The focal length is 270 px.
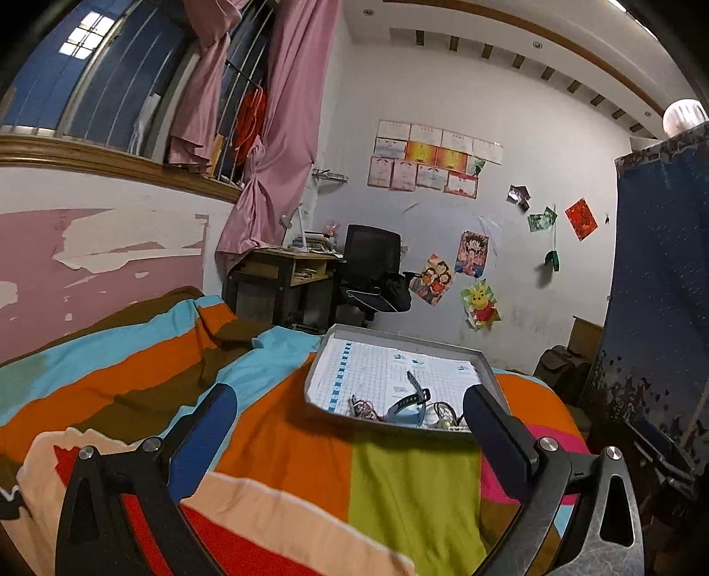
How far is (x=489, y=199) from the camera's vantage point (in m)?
1.978

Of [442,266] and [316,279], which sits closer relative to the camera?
[316,279]

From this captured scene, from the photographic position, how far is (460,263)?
2128 millimetres

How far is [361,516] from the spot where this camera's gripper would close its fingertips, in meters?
0.264

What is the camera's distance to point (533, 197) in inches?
73.70

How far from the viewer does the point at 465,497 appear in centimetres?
30.0

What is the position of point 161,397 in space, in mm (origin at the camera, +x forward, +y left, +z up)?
(471, 413, -196)

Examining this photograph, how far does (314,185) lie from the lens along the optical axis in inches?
86.29

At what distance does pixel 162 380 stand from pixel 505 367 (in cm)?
250.0

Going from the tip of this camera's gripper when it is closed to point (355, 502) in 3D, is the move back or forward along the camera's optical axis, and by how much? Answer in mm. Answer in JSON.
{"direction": "forward", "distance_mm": 155}

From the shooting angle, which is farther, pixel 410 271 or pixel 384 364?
pixel 410 271

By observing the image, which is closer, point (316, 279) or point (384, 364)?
point (384, 364)

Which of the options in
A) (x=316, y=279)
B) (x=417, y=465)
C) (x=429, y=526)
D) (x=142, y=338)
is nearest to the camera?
(x=429, y=526)

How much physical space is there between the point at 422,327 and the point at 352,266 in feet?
2.696

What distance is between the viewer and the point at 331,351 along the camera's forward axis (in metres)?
0.538

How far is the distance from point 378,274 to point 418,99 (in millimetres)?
1772

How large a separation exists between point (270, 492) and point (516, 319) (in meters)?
2.387

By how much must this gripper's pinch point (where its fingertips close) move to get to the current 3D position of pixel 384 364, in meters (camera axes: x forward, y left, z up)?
(0.393, -0.068, -0.075)

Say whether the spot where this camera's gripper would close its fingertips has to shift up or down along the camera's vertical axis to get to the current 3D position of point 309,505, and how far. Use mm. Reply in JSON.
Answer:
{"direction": "down", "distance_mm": 205}

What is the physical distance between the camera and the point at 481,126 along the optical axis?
1865 millimetres

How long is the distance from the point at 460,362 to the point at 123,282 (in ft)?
3.384

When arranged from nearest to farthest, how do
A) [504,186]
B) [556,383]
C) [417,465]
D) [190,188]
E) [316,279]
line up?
[417,465] < [190,188] < [556,383] < [316,279] < [504,186]

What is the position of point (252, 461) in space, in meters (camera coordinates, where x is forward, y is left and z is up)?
(0.319, 0.136, -0.212)

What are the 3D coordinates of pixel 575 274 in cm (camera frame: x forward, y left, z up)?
(187.2, -208.5, 31.9)

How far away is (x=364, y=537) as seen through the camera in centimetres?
24.1

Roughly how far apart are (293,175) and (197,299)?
1097mm

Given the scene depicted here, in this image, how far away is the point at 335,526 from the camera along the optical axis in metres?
0.247
